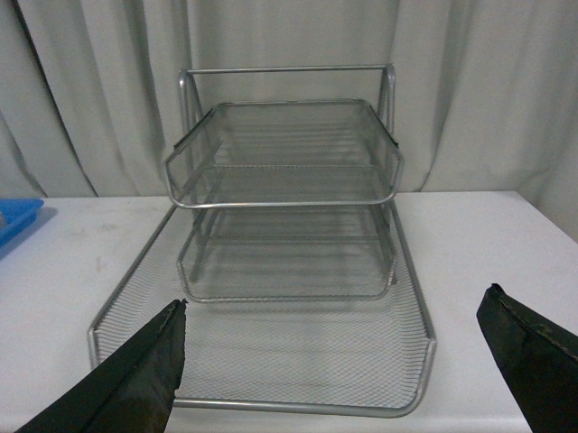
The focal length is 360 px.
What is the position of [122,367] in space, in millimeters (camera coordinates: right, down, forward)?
(-34, 30, 73)

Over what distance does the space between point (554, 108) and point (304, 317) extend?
0.532m

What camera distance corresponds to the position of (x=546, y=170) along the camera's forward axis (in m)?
0.650

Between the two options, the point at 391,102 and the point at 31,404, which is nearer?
the point at 31,404

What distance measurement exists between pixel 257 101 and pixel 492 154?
43.0 cm

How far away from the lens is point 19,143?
64.8 cm

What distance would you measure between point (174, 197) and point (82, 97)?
1.190ft

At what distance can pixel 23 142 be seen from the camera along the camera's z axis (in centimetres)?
64.6

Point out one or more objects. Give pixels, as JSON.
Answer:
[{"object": "rack", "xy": [289, 180]}]

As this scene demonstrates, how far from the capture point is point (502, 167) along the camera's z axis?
657 mm

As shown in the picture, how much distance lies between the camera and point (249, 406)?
32.9cm

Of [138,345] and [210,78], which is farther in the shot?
[210,78]

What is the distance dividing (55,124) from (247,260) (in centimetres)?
42.4

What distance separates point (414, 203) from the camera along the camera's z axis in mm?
660

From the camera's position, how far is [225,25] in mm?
534

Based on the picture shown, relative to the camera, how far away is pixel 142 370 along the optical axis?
0.247 feet

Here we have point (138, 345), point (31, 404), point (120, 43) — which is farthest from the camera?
point (120, 43)

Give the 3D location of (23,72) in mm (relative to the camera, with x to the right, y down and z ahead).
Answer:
(-430, -240, 576)
